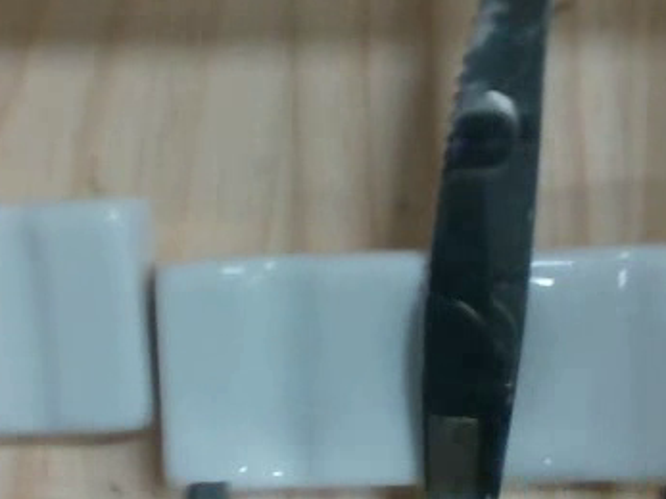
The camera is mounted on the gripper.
Give a pixel on a knife, and its distance along the optical axis in cm. -> 478,325, 21 centimeters
What distance separates the spot at 225,250 from the camera? Roughly is fine. -> ~23 centimeters
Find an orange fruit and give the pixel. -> can't see any orange fruit
Between the spot at 417,238 and the spot at 233,73, how far is it? Roughly is fine. -> ~5 centimeters
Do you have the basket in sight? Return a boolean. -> false
